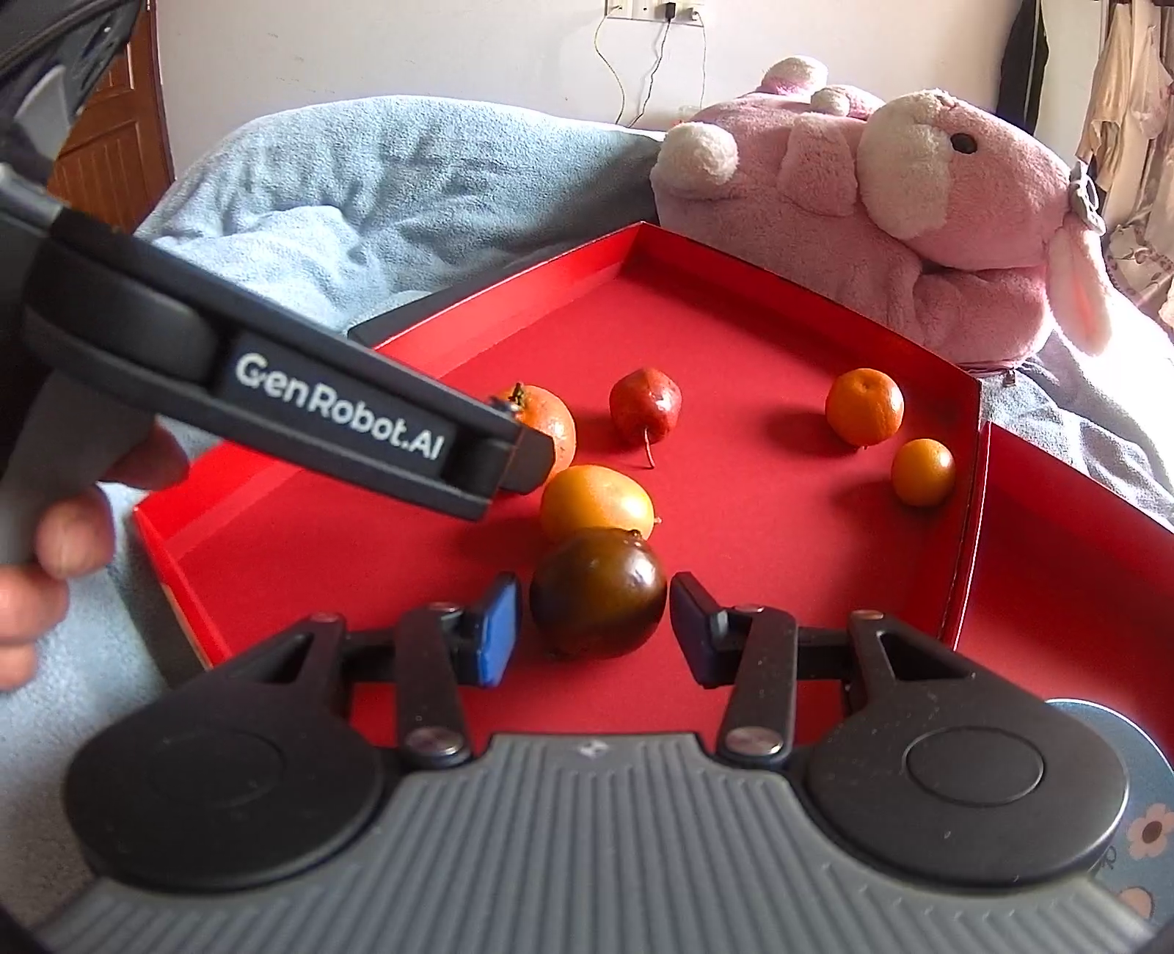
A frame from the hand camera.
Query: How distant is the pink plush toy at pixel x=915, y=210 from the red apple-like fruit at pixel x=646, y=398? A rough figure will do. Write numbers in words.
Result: twenty-five centimetres
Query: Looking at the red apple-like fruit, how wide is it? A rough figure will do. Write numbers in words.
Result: three centimetres
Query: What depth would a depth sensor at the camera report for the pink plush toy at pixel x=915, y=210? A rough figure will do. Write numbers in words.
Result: thirty centimetres
